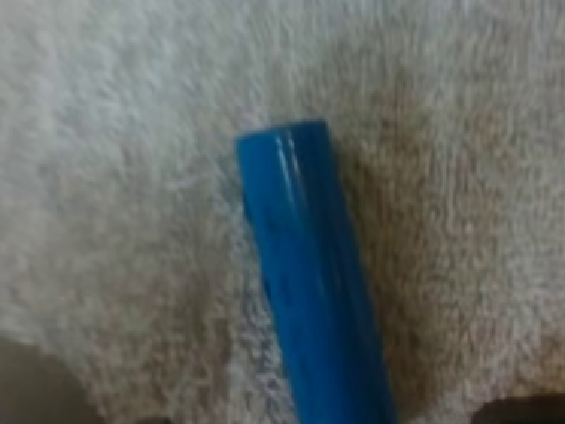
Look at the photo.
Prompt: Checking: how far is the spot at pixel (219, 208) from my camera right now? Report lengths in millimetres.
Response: Roughly 184mm.

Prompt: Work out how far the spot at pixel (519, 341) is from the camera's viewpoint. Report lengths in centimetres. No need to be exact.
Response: I'd say 17cm.

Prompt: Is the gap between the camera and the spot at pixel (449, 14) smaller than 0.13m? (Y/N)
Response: N.

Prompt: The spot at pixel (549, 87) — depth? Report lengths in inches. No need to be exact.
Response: About 7in.

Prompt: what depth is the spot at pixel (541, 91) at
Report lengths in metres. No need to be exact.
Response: It's 0.17m away.

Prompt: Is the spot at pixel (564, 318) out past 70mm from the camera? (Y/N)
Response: Y.

